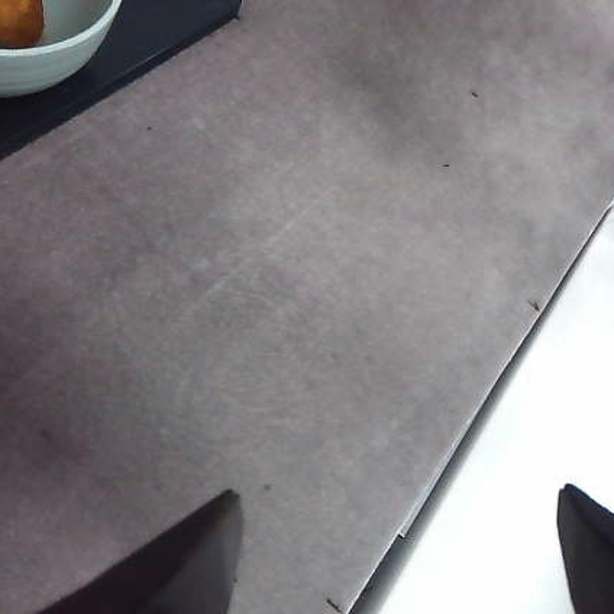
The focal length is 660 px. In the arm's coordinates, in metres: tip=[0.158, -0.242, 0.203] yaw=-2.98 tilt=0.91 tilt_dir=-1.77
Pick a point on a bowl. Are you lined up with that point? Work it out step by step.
Bowl: pixel (36, 58)
Where the gripper would land if lowered vertically: (225, 608)
Gap right in the picture ≈ -0.109 m
Gap up in the picture ≈ 0.195 m
Picture right, in the arm's axes = (cos(yaw), sin(yaw)) = (cos(-2.98), sin(-2.98)) = (-0.987, -0.161)
Picture up, in the arm's axes = (-sin(yaw), cos(yaw)) = (0.161, -0.987)
Move = gap right × picture right + gap up × picture up = -0.109 × (-0.987, -0.161) + 0.195 × (0.161, -0.987) = (0.139, -0.175) m
New position = tip + move = (0.158, -0.242) + (0.139, -0.175) = (0.297, -0.417) m
Length of the move = √(0.139² + (-0.175)²) = 0.223 m
Lined up (within 0.02 m)? 0.223 ≥ 0.02, so no
